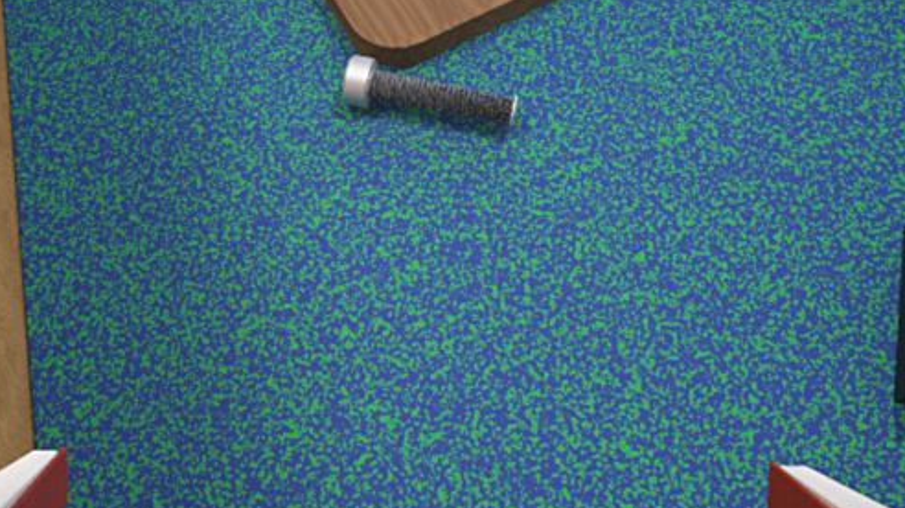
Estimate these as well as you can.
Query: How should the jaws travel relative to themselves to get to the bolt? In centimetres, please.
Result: 2.5 cm right, then 6.3 cm up, then 31.2 cm forward
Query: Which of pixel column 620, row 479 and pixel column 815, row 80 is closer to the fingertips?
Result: pixel column 620, row 479
